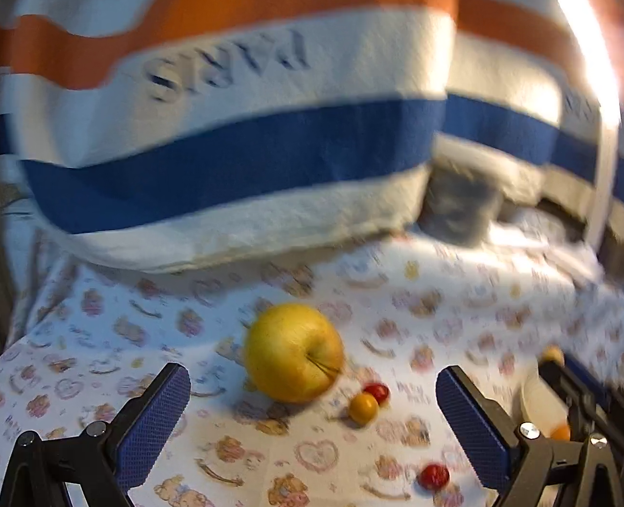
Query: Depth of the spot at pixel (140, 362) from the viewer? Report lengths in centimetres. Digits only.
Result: 26.6
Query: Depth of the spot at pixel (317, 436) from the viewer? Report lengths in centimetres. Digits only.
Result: 21.9
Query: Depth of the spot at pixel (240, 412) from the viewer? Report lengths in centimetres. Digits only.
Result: 23.1
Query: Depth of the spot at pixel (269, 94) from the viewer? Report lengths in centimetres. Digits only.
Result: 19.6
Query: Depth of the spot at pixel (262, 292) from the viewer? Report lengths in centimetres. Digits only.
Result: 29.5
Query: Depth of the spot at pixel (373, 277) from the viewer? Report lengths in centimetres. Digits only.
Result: 27.7
